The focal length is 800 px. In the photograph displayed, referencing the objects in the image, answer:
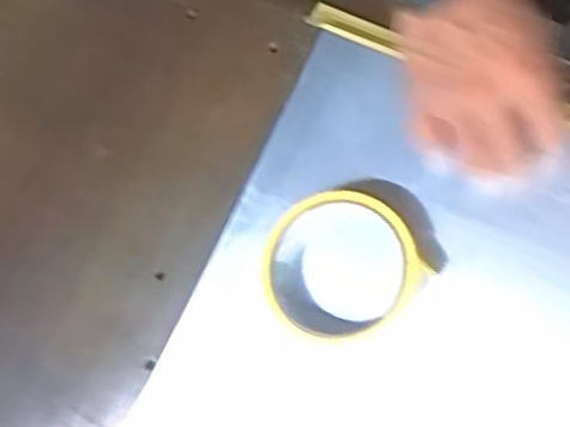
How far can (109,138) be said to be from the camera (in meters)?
0.56

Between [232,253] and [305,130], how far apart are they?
0.09 metres

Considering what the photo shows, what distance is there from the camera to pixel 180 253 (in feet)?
1.75

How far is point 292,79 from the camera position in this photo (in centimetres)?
53.8

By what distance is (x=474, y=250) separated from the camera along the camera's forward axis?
49.0cm

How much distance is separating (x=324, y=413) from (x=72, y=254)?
0.601 ft

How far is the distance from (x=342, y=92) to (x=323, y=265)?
11.1 cm

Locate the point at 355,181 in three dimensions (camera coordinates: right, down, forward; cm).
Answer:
(4.7, -2.0, 51.4)

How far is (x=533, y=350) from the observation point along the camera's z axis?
0.47 meters

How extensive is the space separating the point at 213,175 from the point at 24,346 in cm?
14.8

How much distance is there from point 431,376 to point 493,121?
0.535 feet

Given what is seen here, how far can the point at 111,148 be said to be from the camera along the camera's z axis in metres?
0.56

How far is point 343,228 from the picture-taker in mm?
526

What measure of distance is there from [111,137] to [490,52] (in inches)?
10.15

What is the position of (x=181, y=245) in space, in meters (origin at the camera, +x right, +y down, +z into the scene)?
(-0.057, 0.019, 0.533)

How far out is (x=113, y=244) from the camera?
1.788 feet

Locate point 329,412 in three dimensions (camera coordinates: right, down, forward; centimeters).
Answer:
(3.0, 12.0, 50.3)

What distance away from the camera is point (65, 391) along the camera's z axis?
0.54 m
